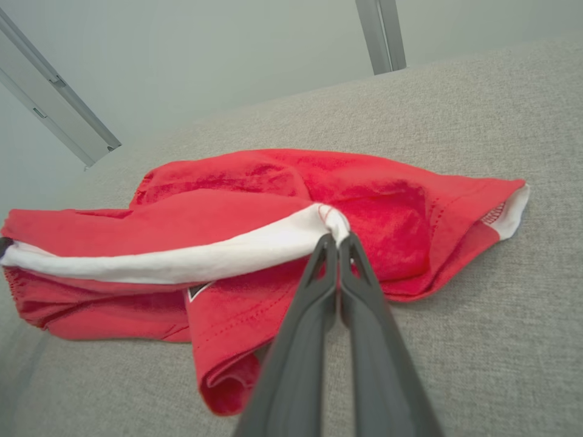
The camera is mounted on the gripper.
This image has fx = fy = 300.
pixel (246, 39) depth from viewpoint (mm) = 705
more distant: pixel (146, 82) or pixel (396, 244) = pixel (146, 82)
pixel (464, 105) depth estimate (mm) = 221
pixel (461, 27) z distance from camera (mm) = 534
measured depth of pixel (399, 64) (mm) = 624
camera range to pixel (399, 167) (mm) = 172
pixel (399, 167) distance from pixel (396, 244) (mm) = 55
